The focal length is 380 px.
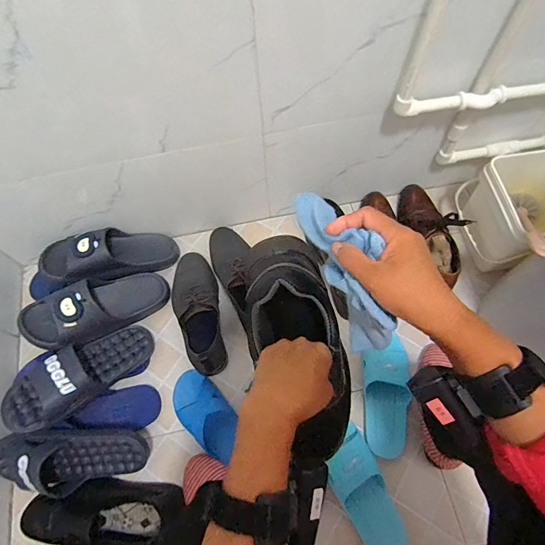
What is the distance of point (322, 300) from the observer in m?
0.408

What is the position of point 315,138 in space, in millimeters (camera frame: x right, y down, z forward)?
(92, -284, 812)

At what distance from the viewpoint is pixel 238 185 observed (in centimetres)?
86.3

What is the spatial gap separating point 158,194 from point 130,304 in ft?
0.814

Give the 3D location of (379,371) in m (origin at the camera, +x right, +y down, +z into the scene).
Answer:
(0.217, 0.200, 0.767)

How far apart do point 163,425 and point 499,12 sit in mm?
923

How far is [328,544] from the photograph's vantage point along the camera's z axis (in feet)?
2.300

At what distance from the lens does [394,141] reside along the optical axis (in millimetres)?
786

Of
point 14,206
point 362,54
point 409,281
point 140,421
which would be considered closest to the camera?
point 409,281

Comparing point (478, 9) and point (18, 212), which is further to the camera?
point (18, 212)

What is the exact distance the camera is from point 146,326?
2.781 ft

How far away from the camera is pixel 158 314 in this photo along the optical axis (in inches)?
33.65

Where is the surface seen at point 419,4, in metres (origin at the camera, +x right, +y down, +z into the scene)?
(0.206, -0.377, 0.534)

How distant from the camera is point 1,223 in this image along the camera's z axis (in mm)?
836

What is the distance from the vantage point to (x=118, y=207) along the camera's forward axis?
829 mm

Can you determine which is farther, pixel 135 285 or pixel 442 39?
pixel 135 285

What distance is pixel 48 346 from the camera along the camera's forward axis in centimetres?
73.7

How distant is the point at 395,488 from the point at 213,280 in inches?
22.37

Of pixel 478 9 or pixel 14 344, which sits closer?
pixel 478 9

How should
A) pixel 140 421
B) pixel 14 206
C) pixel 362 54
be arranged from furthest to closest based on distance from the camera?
pixel 14 206 > pixel 140 421 > pixel 362 54

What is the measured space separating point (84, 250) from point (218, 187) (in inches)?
12.27

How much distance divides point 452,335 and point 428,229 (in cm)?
58.1

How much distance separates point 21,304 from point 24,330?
6.66 inches
